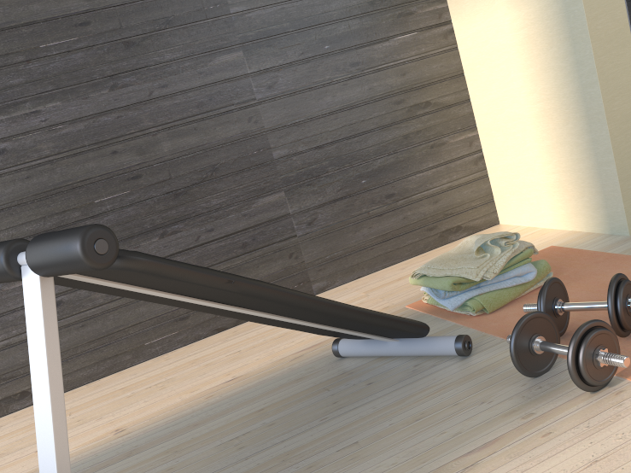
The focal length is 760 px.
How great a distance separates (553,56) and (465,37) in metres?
0.60

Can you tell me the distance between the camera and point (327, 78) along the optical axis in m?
3.37

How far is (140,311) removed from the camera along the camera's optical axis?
315cm

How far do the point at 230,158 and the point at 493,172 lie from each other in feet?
4.25

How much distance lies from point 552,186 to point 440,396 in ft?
5.19

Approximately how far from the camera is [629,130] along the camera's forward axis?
114 inches

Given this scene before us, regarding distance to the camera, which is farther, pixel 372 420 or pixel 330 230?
pixel 330 230

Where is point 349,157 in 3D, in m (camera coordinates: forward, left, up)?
(3.44, -0.16, 0.36)

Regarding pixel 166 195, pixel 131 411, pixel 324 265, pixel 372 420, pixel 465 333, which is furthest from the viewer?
pixel 324 265

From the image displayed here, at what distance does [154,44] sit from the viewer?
3.10 meters

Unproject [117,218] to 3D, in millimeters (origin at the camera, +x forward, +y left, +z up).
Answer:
(3091, 796, 73)

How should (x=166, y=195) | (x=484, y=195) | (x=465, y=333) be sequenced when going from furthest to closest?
(x=484, y=195)
(x=166, y=195)
(x=465, y=333)

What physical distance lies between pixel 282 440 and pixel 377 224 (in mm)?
1635

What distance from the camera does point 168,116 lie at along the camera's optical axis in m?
3.14

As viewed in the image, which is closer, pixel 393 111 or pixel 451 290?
pixel 451 290

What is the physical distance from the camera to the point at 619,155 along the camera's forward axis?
9.48 feet

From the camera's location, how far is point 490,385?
1996 mm

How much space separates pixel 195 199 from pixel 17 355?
924mm

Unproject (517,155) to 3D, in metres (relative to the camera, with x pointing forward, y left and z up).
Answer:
(3.44, -0.93, 0.37)

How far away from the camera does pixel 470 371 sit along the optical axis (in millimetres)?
2121

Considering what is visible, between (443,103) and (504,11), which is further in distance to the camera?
(443,103)

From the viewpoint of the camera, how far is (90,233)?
132 centimetres

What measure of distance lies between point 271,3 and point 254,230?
38.2 inches
